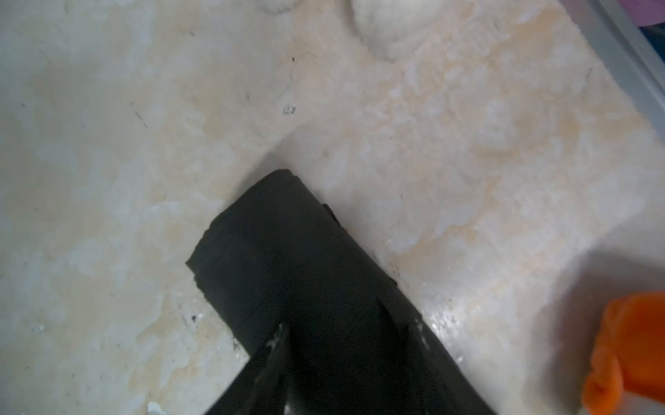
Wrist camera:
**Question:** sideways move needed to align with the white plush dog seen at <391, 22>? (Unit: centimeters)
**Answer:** right by 2.4 centimeters

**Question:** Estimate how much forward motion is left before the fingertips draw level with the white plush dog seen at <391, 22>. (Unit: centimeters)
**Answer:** 8.2 centimeters

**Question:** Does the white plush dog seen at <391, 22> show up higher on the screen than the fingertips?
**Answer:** yes

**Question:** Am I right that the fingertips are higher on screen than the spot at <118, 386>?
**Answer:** yes

